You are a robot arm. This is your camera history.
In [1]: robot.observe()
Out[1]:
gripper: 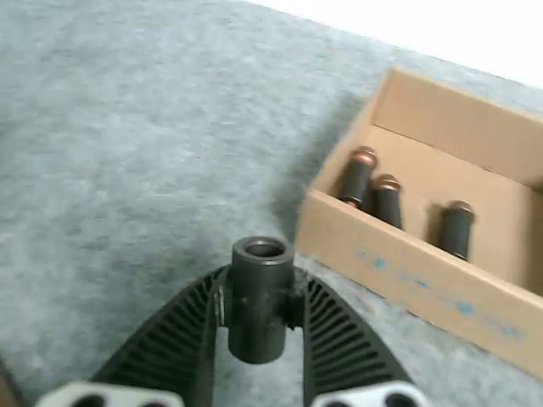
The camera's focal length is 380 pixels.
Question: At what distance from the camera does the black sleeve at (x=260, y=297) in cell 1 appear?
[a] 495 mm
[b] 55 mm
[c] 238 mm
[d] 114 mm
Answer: d

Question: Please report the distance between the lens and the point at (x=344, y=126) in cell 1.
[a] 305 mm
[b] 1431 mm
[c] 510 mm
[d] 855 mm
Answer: a

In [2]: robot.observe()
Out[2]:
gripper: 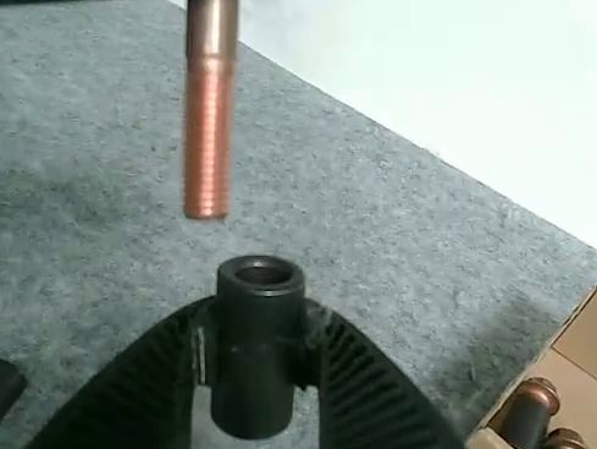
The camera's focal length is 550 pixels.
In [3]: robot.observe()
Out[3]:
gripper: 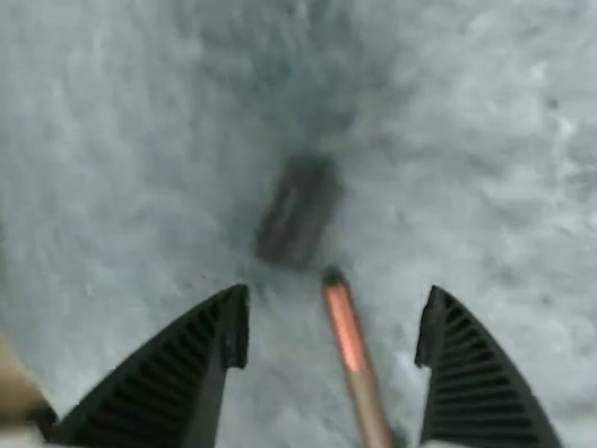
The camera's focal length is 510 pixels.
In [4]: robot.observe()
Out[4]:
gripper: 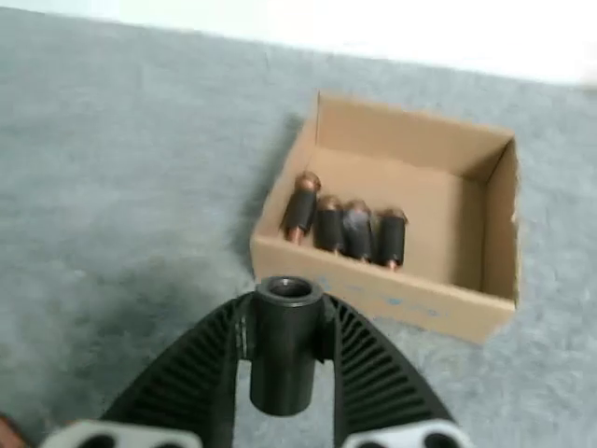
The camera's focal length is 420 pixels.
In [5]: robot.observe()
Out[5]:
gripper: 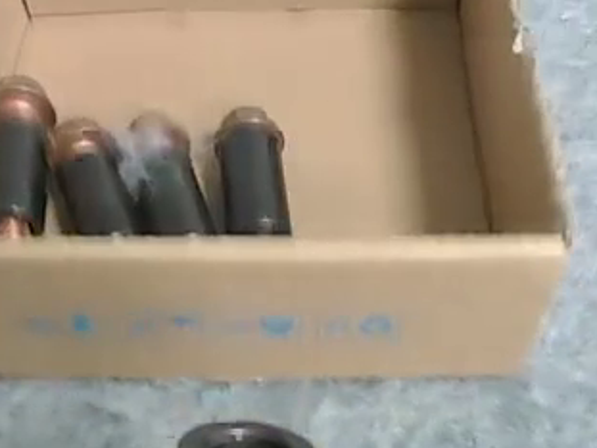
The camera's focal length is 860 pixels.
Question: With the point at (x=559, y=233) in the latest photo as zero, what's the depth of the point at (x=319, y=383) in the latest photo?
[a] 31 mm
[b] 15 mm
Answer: a

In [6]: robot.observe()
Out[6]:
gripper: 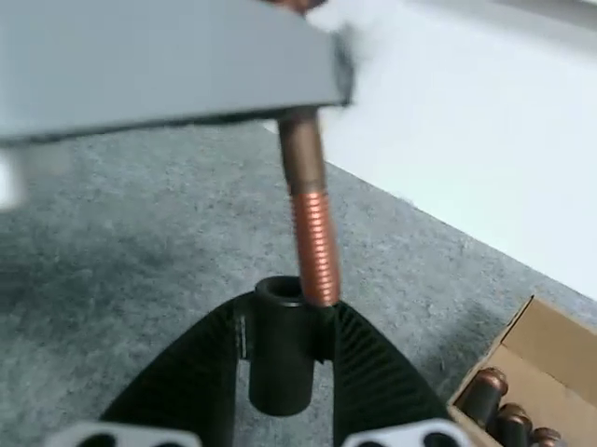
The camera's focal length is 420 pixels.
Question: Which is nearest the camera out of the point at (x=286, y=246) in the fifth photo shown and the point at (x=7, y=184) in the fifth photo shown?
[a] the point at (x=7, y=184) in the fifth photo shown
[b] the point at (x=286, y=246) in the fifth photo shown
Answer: b

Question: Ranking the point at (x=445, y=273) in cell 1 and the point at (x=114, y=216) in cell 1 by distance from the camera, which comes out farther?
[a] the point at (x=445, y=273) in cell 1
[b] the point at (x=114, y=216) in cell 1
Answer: b

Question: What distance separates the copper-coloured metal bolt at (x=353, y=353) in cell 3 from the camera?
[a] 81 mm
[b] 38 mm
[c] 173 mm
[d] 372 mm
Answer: c

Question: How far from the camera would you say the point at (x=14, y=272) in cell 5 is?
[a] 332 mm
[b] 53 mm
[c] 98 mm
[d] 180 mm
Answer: d

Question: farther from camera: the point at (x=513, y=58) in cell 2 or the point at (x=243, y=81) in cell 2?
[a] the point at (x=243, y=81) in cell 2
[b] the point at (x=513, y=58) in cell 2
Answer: a

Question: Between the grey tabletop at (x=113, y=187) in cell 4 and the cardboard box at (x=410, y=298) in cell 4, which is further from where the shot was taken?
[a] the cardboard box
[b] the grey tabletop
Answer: b

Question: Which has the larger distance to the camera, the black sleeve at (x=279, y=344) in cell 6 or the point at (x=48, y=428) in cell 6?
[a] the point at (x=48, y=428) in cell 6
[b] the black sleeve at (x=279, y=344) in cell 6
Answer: a

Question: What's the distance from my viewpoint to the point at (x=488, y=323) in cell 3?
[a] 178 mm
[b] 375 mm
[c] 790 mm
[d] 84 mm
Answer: a

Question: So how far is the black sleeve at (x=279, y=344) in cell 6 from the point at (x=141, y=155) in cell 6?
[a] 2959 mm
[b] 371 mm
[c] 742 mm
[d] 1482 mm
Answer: b

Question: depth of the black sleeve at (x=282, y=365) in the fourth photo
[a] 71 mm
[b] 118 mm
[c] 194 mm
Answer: b

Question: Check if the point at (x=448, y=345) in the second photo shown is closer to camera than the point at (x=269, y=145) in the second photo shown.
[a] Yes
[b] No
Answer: a

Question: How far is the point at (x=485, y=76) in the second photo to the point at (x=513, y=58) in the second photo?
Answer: 25 mm.

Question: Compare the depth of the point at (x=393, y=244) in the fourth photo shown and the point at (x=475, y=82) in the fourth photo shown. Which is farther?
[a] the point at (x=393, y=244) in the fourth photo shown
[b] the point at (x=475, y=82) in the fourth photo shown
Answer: b

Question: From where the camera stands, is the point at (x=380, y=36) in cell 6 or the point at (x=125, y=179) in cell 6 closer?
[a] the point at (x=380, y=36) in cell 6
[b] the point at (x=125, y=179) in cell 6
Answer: b

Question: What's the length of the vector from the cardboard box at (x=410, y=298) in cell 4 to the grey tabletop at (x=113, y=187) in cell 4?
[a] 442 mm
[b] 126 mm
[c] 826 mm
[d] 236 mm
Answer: d

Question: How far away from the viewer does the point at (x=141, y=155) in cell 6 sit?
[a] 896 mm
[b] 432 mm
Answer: b

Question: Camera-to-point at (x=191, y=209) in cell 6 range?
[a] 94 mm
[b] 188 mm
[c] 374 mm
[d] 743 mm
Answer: c

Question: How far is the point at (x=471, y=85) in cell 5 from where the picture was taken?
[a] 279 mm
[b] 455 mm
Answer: a

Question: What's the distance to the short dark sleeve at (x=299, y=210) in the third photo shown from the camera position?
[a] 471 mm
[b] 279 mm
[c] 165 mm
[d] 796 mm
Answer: c

